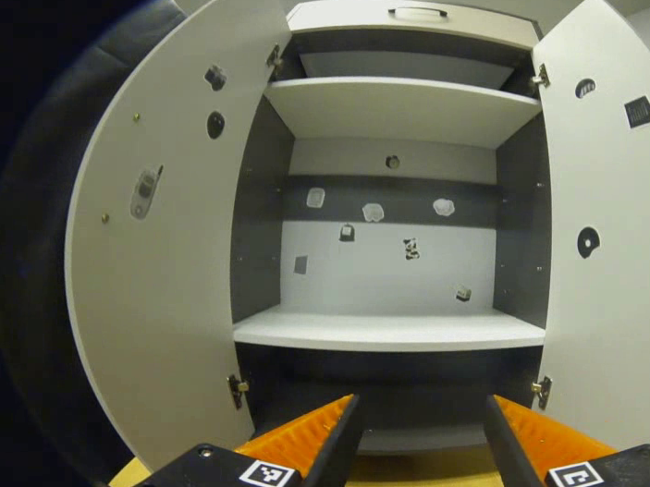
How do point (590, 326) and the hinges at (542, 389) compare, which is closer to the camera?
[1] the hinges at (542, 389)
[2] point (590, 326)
2
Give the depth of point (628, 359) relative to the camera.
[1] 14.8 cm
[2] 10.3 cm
1
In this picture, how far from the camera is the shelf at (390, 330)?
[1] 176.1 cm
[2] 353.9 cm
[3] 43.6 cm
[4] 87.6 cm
3
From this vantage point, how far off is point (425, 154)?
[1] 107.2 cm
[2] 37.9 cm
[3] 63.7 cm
3
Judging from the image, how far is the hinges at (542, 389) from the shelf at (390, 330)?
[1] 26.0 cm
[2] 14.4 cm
1
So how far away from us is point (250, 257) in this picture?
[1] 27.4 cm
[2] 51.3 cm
2
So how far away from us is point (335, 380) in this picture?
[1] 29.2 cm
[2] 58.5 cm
2
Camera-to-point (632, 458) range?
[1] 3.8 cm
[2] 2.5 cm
2
